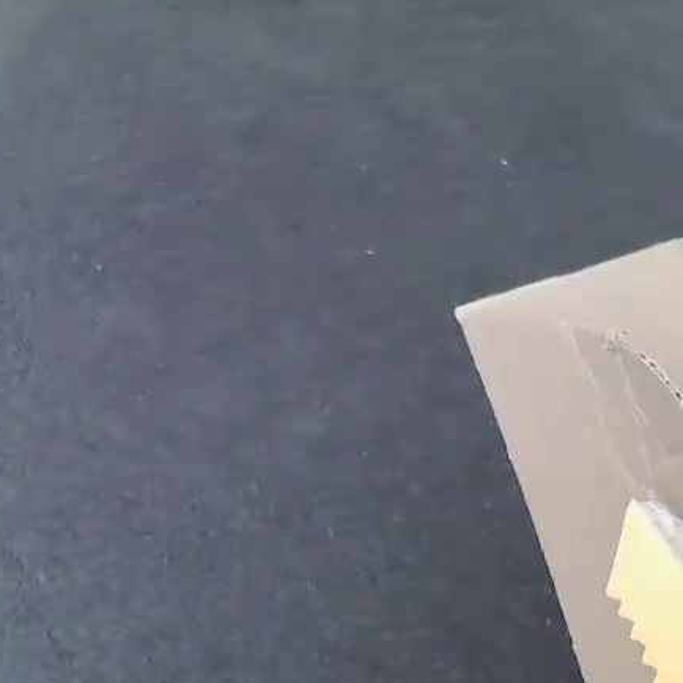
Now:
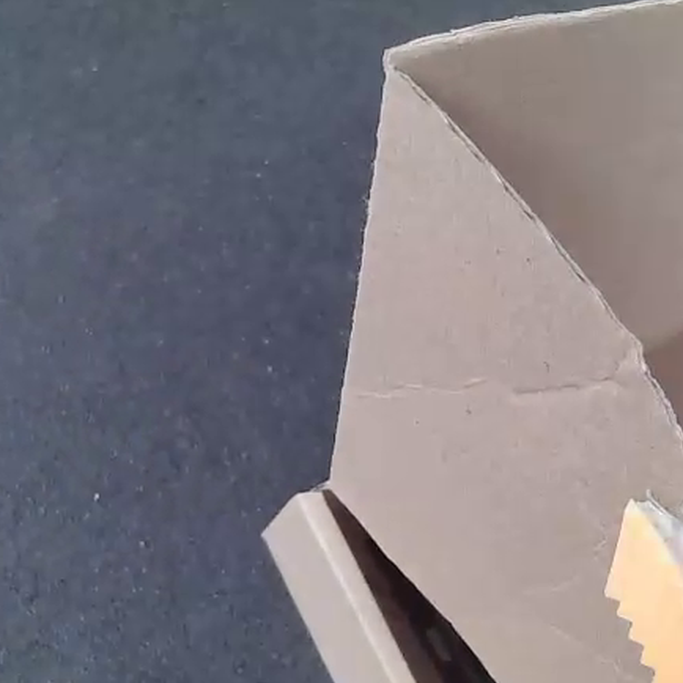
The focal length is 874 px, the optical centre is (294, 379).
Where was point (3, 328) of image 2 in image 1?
[264, 558]
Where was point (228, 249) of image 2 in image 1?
[515, 487]
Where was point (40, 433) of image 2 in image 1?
[300, 679]
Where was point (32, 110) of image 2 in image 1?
[297, 297]
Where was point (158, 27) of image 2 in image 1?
[436, 207]
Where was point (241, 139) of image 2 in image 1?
hidden
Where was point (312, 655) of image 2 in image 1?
out of view
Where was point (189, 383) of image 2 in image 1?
[466, 635]
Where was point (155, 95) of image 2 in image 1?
[436, 293]
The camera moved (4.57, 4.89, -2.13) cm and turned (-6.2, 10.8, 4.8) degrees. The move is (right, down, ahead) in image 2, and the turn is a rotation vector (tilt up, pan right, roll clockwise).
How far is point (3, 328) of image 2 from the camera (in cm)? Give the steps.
Match in image 1: (264, 558)
Lens distortion: too large to triangulate
Estimated depth ≈ 29.7 cm
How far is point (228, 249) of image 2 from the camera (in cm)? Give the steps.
Match in image 1: (515, 487)
Lens distortion: too large to triangulate
Estimated depth ≈ 31.9 cm
